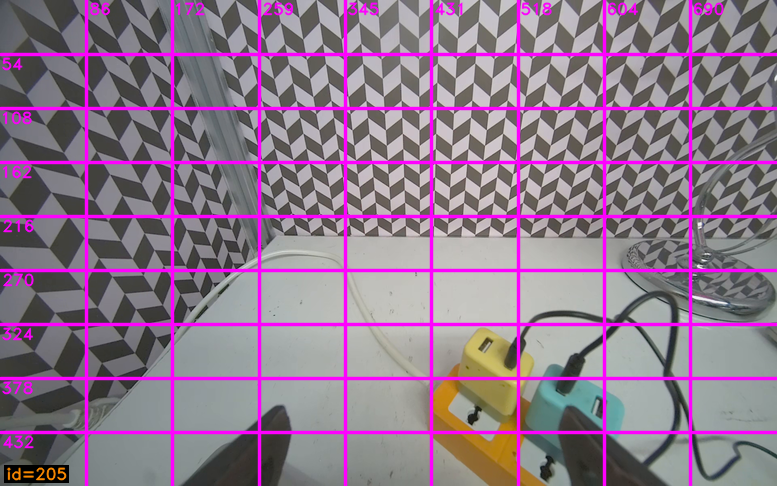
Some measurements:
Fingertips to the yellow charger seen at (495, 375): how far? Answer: 9.5 centimeters
